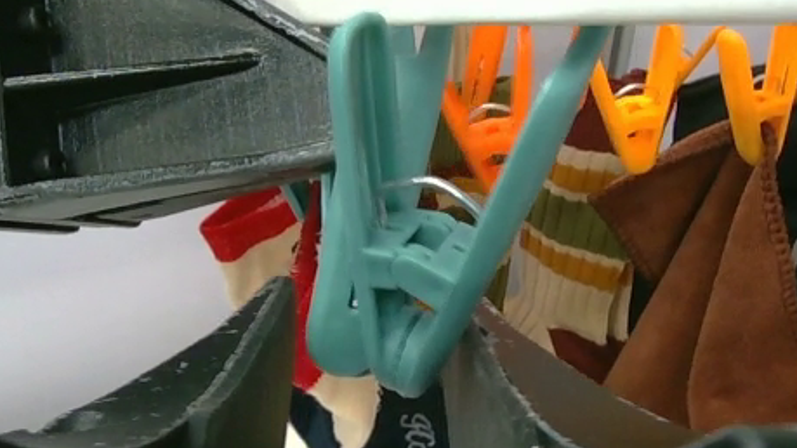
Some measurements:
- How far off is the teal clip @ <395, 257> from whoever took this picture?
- approx. 11.2 centimeters
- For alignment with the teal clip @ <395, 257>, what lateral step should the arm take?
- 0.5 centimeters right
